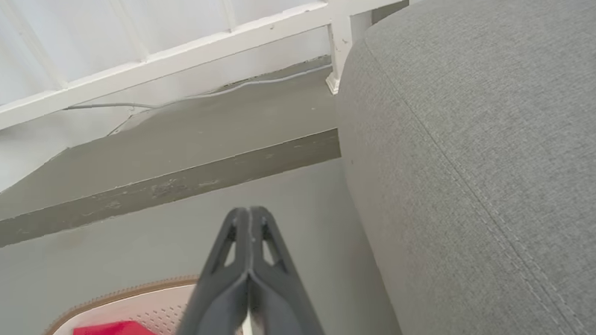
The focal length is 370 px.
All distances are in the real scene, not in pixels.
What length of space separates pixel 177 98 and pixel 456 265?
914 millimetres

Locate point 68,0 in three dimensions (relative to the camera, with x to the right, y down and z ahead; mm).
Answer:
(-558, -414, 827)

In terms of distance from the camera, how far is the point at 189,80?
97.7 centimetres

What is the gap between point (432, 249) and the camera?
266 mm

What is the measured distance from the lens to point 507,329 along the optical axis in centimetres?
20.0

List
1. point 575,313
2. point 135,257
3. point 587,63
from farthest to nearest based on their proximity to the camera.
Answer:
point 135,257 → point 587,63 → point 575,313

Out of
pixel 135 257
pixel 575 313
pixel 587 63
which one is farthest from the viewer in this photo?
pixel 135 257

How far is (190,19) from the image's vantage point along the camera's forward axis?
92.3cm

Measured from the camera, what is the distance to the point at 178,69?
73.6 cm

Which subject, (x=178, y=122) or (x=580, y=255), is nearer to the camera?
(x=580, y=255)

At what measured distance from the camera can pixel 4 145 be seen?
791mm

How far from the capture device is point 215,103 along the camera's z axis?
925 millimetres

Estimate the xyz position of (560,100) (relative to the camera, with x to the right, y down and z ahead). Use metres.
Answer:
(0.162, -0.041, 0.254)

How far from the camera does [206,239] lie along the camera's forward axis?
672 mm

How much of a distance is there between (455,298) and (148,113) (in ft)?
3.015

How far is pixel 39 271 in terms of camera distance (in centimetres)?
68.4

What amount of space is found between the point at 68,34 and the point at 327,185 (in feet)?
2.461

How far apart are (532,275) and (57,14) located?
1040 millimetres

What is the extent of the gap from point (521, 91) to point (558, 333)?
0.523ft

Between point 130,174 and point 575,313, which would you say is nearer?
point 575,313

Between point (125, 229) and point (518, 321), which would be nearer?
point (518, 321)

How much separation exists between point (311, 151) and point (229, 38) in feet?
0.912

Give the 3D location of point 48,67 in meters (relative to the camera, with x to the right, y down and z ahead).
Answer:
(-0.515, -0.211, 0.691)
